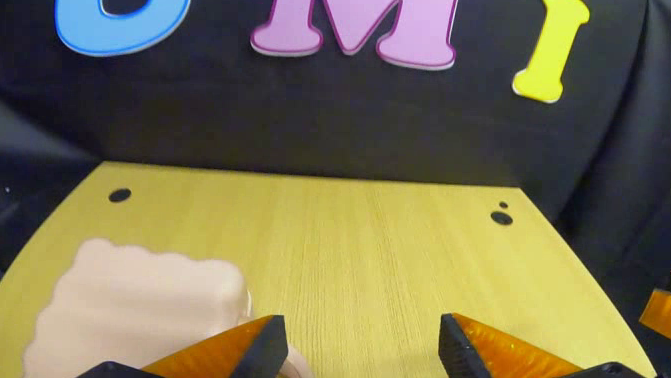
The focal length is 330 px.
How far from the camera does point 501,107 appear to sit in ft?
2.00

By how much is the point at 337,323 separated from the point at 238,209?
0.32 meters

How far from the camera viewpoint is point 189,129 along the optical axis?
0.61m

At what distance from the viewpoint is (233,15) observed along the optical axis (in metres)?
0.43

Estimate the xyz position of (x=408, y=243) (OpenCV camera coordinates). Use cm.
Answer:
(13.4, 11.6, 58.7)

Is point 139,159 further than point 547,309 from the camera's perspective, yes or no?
Yes

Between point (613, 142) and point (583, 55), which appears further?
point (613, 142)

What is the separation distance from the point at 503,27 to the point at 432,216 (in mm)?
466

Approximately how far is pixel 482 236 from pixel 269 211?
1.436ft

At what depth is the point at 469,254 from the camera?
57.1cm

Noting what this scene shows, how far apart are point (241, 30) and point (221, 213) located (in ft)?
1.23

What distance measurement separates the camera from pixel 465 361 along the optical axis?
0.10 meters

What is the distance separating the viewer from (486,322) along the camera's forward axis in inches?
16.90

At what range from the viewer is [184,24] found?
1.400 ft

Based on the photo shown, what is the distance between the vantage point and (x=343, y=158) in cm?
69.4

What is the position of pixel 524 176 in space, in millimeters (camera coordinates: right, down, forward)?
(501, -35, 762)

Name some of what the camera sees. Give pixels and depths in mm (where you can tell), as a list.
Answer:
- pale wooden table (346,262): 530 mm
- small pink suitcase (126,312)

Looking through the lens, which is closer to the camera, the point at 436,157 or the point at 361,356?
the point at 361,356
